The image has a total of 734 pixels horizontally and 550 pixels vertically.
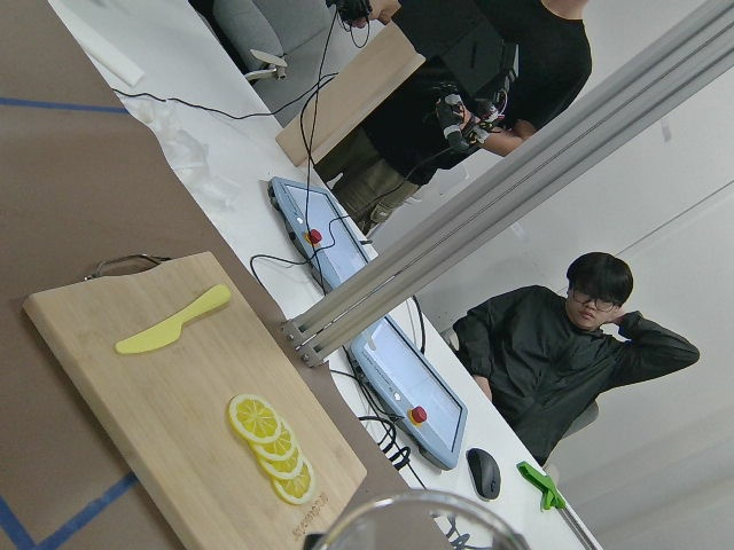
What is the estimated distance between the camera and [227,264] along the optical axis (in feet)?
2.238

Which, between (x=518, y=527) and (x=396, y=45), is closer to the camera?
(x=518, y=527)

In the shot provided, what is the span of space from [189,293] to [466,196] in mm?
318

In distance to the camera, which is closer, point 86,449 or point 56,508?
point 56,508

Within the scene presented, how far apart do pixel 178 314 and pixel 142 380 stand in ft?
0.292

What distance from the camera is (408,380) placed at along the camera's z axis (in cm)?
104.4

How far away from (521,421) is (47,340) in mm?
1456

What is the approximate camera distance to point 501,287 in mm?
2539

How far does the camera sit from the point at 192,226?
0.679 meters

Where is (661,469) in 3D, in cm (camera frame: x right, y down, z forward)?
(129.8, 87.1, 234.4)

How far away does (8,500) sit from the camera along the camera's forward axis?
353 mm

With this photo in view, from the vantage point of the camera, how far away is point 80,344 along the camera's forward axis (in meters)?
0.441

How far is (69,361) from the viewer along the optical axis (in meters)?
0.430

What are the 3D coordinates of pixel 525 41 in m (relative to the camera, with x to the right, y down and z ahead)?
(0.432, -0.636, 1.454)

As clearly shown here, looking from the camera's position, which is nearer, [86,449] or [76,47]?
[86,449]

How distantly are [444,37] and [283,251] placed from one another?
1.893 feet

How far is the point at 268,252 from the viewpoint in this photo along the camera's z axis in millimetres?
983

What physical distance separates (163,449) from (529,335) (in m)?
1.514

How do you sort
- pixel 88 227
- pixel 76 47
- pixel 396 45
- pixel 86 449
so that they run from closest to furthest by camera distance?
1. pixel 86 449
2. pixel 88 227
3. pixel 76 47
4. pixel 396 45

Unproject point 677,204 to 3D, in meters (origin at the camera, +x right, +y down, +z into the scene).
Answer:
(1.290, -0.287, 2.211)

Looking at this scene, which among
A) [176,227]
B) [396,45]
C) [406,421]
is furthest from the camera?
[396,45]

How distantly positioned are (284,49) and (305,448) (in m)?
2.084

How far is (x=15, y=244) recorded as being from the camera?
47.0cm
